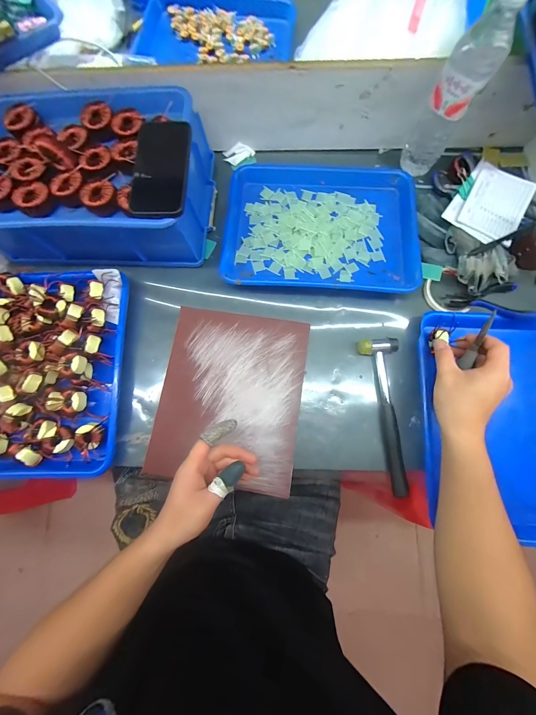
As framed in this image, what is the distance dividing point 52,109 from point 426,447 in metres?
0.77

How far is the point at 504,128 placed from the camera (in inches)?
18.42

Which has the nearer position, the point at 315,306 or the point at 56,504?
the point at 315,306

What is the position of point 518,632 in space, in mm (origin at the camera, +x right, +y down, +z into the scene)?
(248, 273, 258)

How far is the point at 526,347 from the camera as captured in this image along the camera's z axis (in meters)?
0.43

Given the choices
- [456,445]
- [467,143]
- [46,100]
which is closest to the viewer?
[456,445]

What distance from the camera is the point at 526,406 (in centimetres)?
42.1

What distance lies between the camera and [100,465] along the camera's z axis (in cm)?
38.6

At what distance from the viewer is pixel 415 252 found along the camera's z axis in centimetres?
44.3

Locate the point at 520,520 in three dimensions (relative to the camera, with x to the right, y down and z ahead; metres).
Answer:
(0.371, 0.239, 0.383)

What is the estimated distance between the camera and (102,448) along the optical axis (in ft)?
1.29

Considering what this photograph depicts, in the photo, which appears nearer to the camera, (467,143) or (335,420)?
(335,420)

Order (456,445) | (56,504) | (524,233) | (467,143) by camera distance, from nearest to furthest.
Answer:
1. (456,445)
2. (524,233)
3. (467,143)
4. (56,504)

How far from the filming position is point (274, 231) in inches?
18.72

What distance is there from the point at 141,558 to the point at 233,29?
971 mm

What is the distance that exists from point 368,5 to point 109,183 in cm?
51.5

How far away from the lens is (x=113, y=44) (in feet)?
1.80

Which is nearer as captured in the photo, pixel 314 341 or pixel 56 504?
pixel 314 341

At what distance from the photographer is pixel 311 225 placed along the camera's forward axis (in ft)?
1.53

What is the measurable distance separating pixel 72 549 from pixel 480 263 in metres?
1.62

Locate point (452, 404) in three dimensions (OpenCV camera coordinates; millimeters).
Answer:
(238, 61, 336)

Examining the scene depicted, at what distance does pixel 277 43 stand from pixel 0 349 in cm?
80.3

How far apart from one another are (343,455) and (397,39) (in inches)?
27.48
